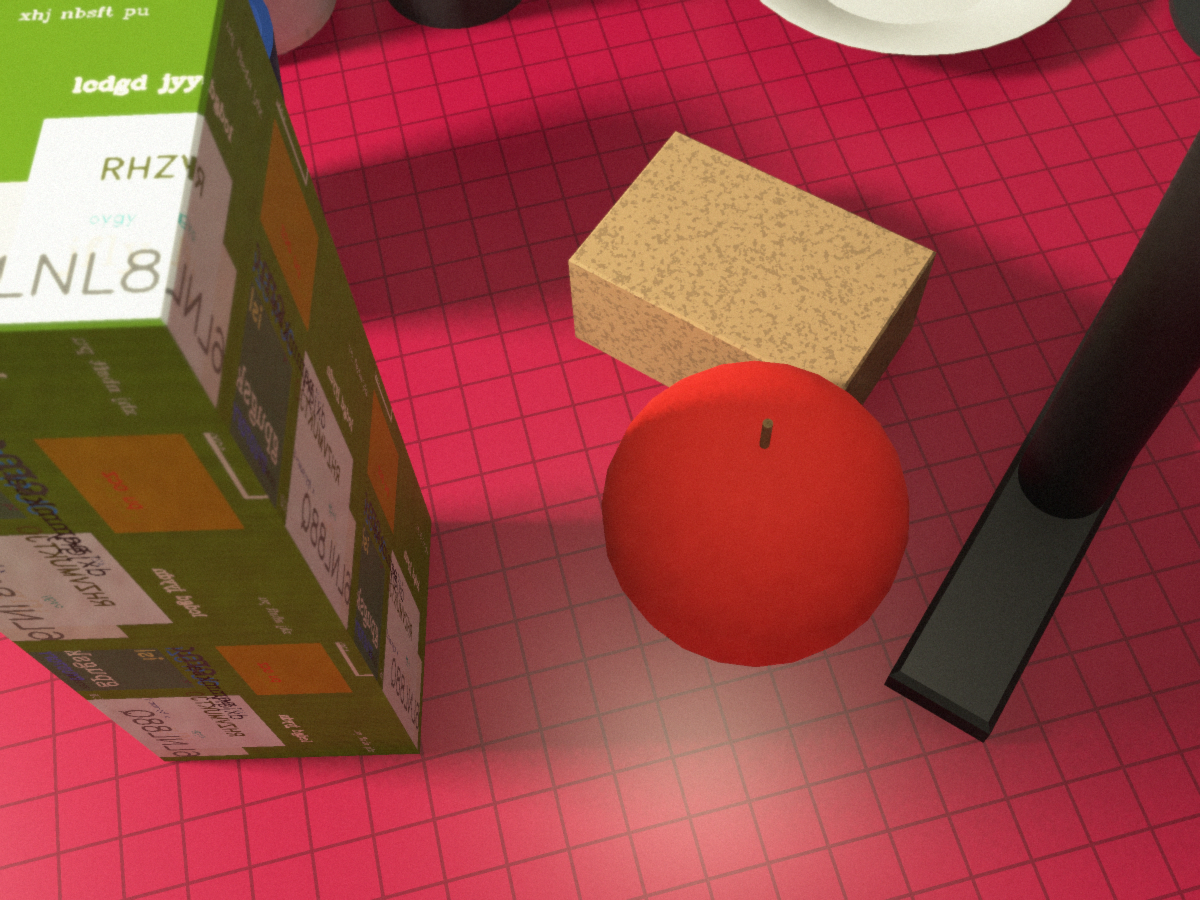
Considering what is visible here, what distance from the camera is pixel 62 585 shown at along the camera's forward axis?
0.239m

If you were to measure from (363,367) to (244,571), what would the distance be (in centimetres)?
6.9

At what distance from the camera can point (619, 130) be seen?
454 millimetres

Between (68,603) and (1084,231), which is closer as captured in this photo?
(68,603)

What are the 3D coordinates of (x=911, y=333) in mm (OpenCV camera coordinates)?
(101, -38, 407)

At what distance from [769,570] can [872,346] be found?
9.0 centimetres

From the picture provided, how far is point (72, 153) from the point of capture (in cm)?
17.9

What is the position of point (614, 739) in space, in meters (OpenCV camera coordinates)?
(0.004, 0.080, 0.346)

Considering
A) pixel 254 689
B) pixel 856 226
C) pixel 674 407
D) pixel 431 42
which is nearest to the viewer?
pixel 254 689

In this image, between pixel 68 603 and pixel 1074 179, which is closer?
pixel 68 603

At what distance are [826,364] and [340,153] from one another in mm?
205

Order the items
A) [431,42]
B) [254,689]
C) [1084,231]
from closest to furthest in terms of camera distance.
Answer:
[254,689]
[1084,231]
[431,42]

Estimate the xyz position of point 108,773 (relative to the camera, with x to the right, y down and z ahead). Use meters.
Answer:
(-0.136, 0.089, 0.347)

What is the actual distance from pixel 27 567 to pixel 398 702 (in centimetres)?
11.0

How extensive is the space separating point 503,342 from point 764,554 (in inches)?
5.78

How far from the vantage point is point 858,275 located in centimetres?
36.8

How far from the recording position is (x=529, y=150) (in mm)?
451

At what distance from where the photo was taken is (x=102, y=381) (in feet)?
0.579

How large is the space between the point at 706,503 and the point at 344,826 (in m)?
0.134

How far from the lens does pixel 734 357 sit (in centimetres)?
36.3

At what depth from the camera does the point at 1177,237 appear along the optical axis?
0.260 meters

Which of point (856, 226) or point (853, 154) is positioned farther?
point (853, 154)

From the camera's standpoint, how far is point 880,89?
46.0cm
